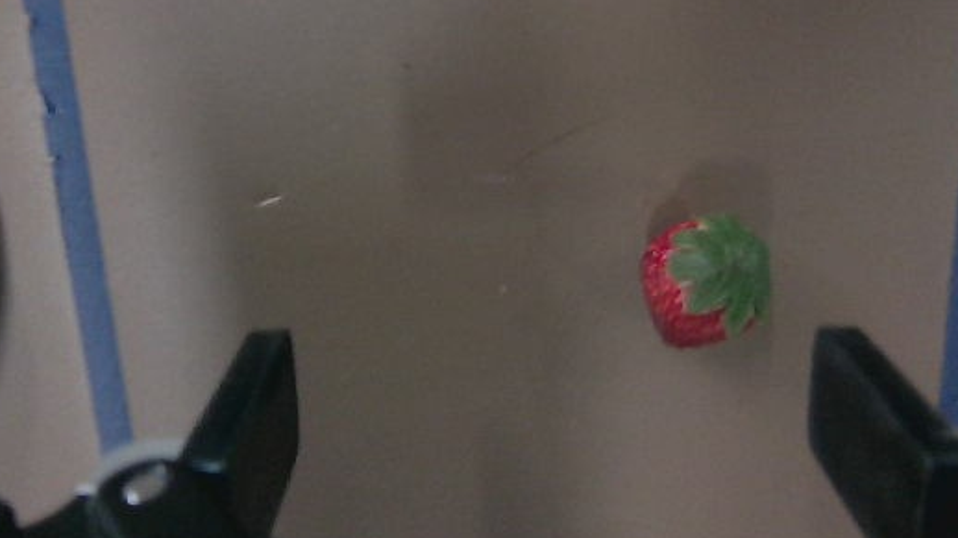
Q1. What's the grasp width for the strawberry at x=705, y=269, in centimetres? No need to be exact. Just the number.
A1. 3

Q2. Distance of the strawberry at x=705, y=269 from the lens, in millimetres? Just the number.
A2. 225

